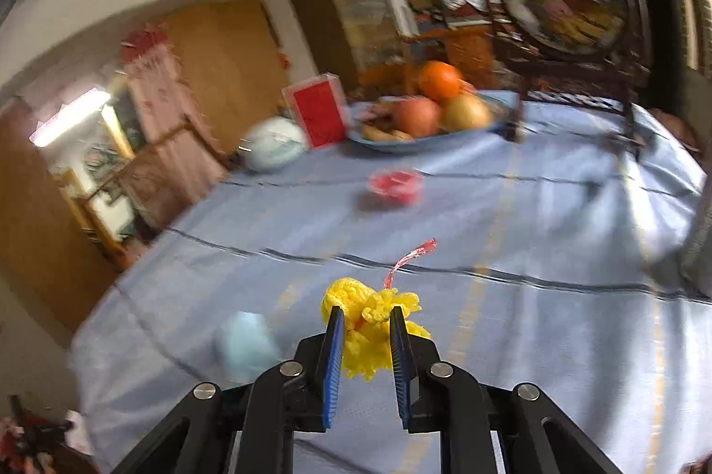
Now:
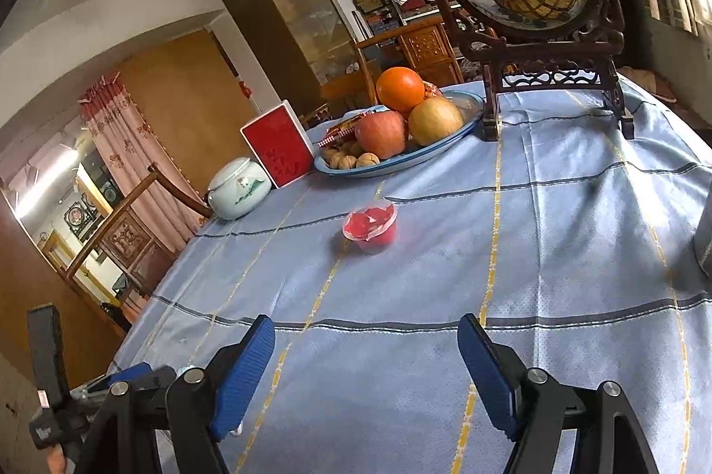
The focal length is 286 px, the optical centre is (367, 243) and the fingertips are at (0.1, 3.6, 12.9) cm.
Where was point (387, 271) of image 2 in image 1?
[401, 225]
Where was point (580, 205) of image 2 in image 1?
[579, 202]
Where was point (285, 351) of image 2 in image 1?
[302, 279]
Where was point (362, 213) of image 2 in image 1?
[388, 175]
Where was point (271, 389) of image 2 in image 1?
[282, 309]
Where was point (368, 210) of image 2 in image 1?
[395, 173]
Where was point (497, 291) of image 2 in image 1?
[494, 251]
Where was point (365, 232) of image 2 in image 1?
[389, 188]
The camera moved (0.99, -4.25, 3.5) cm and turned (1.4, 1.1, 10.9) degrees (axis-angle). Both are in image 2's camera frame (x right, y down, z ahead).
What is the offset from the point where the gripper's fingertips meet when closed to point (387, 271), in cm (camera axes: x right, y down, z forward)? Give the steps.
Match in image 1: (401, 225)
Lens distortion: small
Corrected for the turn = (401, 225) rotated by (-1.4, -1.1, -10.9) degrees = (392, 226)
Shift in y = 226 - 271 = -45 px
Pixels from centre = 226 - 243 = -17 px
Depth = (focal length × move down - pixels from centre × move ahead) / shift = (286 × (-4.25) - (-17) × 3.5) / (-45) = (-1215.5 - (-59.5)) / (-45) = -1156 / (-45) = 25.7 cm
Right of the camera = (x - centre x) × depth / focal length = (387 - 367) × 25.7 / 286 = 1.8 cm
Down from the camera = (y - centre y) × depth / focal length = (271 - 243) × 25.7 / 286 = 2.5 cm
Offset = (right, down, depth) - fingertips = (1.8, 2.5, 25.7) - (0.1, 3.6, 12.9) = (1.7, -1.1, 12.8) cm
Would closing now pinch that exact spot? no
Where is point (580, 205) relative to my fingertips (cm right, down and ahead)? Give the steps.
Match in image 1: (579, 202)
Lens distortion: too large to triangulate
Depth ≈ 20.5 cm
Right of the camera ≈ 19.4 cm
Down from the camera ≈ -3.4 cm
Offset = (right, down, depth) - fingertips = (19.4, -3.4, 20.5) - (0.1, 3.6, 12.9) = (19.3, -7.0, 7.6) cm
Would closing now pinch that exact spot? no
